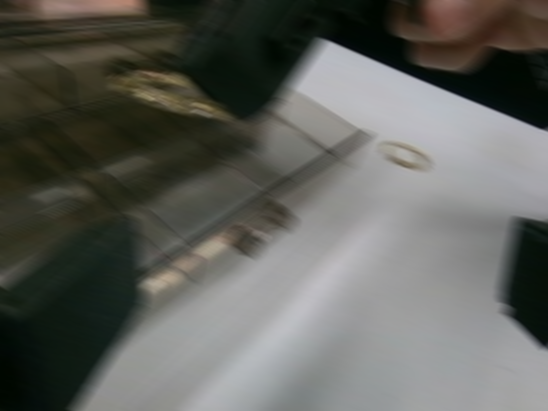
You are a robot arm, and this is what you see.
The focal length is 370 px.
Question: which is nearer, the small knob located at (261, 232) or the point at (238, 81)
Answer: point at (238, 81)

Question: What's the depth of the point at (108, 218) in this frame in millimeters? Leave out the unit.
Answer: 210

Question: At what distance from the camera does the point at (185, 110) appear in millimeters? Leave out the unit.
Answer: 101

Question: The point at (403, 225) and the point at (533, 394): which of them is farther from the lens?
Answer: point at (403, 225)

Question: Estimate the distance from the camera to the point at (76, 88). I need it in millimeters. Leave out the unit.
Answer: 161

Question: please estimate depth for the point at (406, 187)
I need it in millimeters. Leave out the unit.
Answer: 315

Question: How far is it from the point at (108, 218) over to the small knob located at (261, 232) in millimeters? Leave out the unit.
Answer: 95

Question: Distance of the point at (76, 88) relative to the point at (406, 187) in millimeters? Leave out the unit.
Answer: 253

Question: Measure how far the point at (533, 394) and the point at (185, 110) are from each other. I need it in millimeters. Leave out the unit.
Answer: 217

